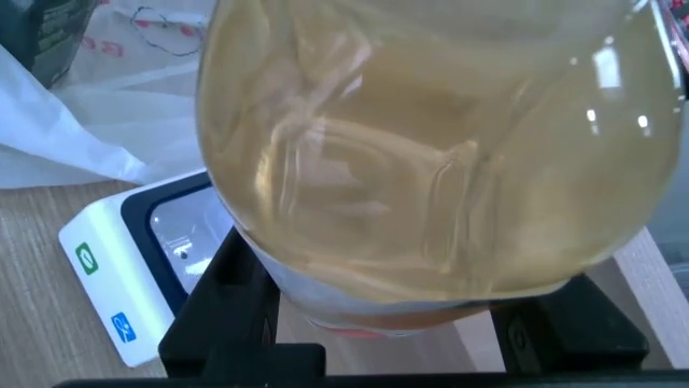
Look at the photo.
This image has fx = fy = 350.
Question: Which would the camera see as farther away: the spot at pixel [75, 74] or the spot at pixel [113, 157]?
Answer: the spot at pixel [75, 74]

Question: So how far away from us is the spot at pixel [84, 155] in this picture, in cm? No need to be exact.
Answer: 20 cm

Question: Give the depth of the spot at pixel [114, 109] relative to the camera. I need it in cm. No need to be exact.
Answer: 27 cm

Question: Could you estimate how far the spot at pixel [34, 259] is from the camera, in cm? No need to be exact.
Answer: 21 cm

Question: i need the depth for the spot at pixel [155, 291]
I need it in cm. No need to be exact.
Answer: 20 cm

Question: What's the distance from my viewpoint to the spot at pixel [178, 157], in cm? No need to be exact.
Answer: 27 cm

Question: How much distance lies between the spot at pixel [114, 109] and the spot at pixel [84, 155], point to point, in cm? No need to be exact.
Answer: 9 cm

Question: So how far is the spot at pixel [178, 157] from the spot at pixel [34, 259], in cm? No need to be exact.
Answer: 11 cm

